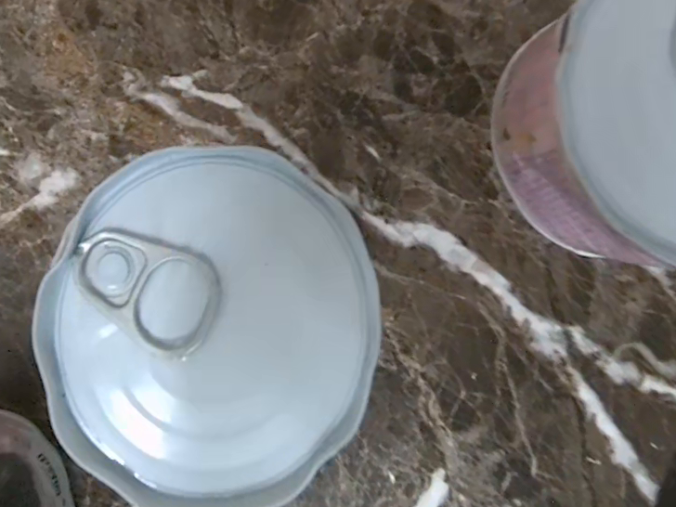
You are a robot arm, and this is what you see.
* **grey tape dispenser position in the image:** no grey tape dispenser in this image
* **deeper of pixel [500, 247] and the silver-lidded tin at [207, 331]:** pixel [500, 247]
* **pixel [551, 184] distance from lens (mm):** 161
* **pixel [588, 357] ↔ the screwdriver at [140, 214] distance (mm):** not in frame
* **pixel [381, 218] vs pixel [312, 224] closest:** pixel [312, 224]
